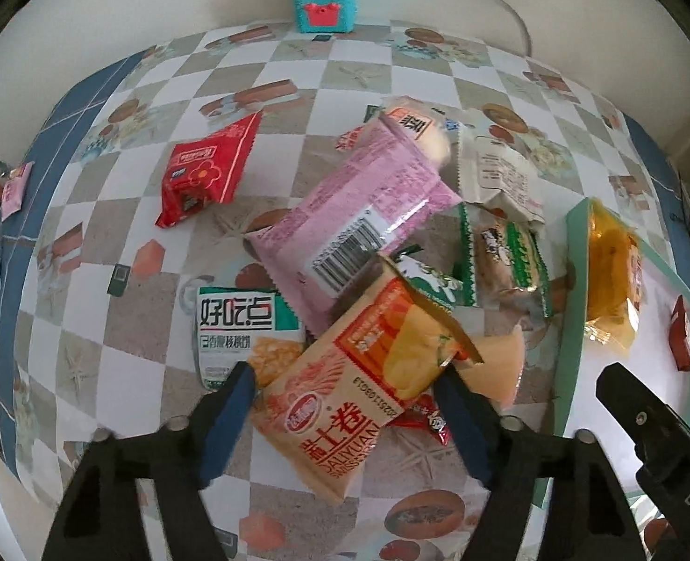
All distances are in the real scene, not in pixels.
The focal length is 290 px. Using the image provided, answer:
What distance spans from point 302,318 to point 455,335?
0.234ft

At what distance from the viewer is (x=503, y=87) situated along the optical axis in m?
0.24

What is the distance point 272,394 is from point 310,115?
213 millimetres

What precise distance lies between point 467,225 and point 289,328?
11.7 cm

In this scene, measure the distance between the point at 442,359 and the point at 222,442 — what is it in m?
0.08

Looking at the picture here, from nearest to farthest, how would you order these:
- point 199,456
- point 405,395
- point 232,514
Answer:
1. point 199,456
2. point 405,395
3. point 232,514

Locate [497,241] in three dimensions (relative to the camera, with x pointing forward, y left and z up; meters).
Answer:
(0.149, -0.088, 0.023)

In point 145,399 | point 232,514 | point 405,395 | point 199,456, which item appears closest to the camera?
point 199,456

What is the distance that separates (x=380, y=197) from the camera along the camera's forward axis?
0.12 metres

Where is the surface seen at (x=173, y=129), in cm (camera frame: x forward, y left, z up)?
(21.2, 16.4, 14.7)

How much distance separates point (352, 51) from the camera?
24.6 centimetres

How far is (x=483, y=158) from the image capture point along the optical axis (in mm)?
166

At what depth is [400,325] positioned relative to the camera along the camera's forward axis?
0.11 metres

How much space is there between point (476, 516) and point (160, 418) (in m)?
0.22

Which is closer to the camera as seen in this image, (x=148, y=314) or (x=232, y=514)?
(x=232, y=514)

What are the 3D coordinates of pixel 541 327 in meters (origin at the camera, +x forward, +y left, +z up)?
(0.165, -0.138, -0.032)

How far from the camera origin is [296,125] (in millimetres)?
208

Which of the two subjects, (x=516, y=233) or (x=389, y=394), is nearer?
(x=389, y=394)

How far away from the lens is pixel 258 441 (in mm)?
144

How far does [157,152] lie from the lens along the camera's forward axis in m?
0.20

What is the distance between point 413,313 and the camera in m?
0.11

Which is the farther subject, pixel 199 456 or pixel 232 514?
pixel 232 514

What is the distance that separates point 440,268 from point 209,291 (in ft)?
0.45
